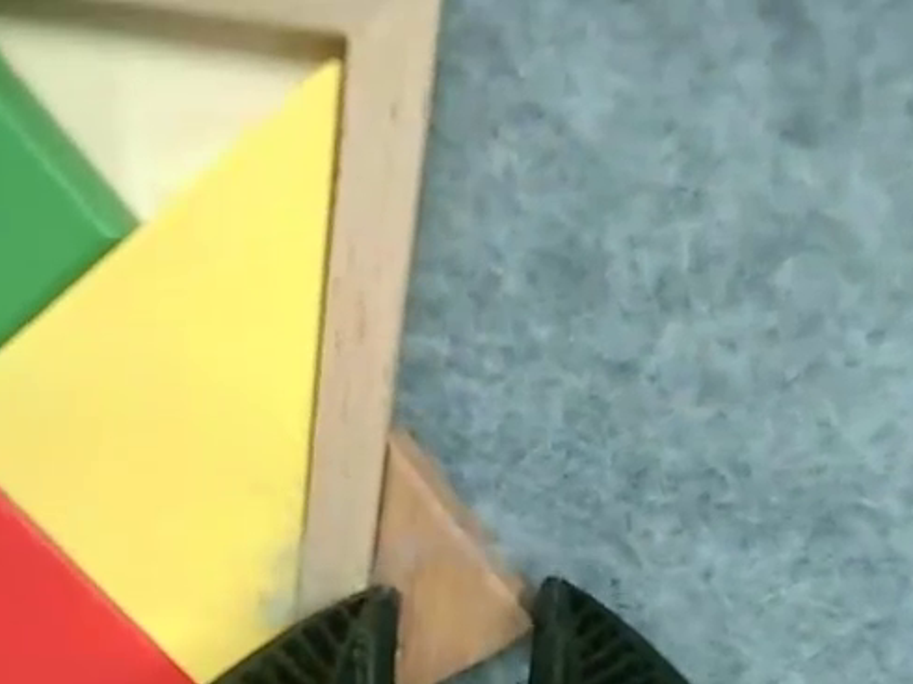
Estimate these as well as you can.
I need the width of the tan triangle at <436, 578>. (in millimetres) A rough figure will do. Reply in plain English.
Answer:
Something like 17 mm.
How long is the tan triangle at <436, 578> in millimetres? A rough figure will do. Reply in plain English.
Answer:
Somewhere around 33 mm.
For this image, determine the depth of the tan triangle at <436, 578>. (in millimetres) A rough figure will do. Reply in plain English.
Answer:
121 mm or so.
